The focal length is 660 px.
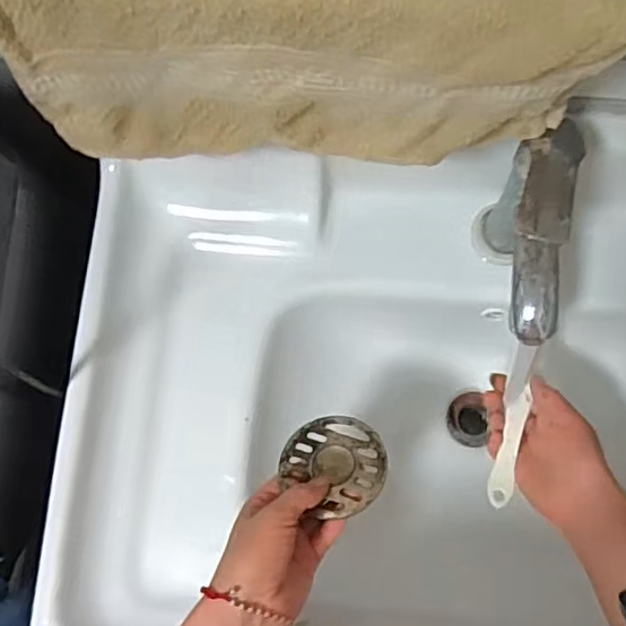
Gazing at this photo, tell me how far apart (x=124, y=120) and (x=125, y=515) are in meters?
0.320

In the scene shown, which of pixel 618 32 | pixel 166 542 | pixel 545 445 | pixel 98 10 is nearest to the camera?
pixel 618 32

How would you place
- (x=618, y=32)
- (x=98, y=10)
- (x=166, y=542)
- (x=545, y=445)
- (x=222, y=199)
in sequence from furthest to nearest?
(x=222, y=199), (x=166, y=542), (x=545, y=445), (x=98, y=10), (x=618, y=32)

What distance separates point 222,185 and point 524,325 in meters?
0.320

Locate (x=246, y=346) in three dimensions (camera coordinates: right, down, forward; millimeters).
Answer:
(-63, 33, 632)

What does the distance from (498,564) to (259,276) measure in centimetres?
36.7

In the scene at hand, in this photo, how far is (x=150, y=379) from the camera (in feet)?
1.918

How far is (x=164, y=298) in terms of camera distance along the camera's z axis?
602 millimetres

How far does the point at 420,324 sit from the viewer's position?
2.246 ft

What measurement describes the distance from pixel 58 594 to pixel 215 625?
205 mm

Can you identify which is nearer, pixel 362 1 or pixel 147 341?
pixel 362 1

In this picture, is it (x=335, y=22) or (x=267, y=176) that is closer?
(x=335, y=22)

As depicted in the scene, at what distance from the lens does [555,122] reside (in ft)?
1.395

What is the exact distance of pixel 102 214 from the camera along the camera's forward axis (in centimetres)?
59.2

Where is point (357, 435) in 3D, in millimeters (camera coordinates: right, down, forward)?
(33, 92, 484)

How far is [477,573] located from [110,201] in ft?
1.601

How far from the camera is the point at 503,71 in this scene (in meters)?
0.322

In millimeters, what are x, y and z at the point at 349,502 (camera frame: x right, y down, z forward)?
(26, 135, 455)

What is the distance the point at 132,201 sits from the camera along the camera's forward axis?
59.7 cm

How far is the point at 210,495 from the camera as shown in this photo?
1.986 feet

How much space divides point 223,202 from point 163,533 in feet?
1.007

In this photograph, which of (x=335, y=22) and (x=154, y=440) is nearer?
(x=335, y=22)

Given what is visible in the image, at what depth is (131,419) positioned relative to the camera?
1.863 feet
